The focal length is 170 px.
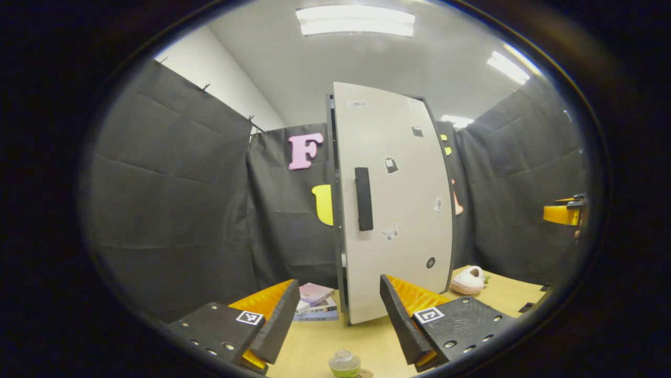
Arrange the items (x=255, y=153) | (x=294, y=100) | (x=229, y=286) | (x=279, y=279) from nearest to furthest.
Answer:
(x=229, y=286)
(x=279, y=279)
(x=255, y=153)
(x=294, y=100)

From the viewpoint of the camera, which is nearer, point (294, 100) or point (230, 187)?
point (230, 187)

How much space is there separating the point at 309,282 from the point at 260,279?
39.1 centimetres

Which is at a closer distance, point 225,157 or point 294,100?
point 225,157

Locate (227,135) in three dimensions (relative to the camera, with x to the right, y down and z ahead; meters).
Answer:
(-0.844, -0.503, 1.066)

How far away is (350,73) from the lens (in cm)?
197.5

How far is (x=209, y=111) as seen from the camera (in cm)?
84.0

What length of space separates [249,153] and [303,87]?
1.90 m

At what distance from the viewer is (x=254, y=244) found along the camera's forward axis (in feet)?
3.58

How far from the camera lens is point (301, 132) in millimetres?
1470

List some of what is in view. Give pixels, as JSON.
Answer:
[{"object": "pink slipper", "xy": [468, 281]}, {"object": "wooden table", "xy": [335, 336]}, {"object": "cabinet door", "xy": [392, 210]}]

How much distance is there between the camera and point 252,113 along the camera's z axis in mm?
1953

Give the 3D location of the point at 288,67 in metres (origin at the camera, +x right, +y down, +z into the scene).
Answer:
(-0.684, -2.103, 1.776)

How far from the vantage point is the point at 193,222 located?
0.67 m

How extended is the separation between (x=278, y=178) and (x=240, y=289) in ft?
3.26

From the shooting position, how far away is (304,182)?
1.27 m

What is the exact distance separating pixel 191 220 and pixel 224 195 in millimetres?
339

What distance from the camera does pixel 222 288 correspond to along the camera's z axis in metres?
0.68
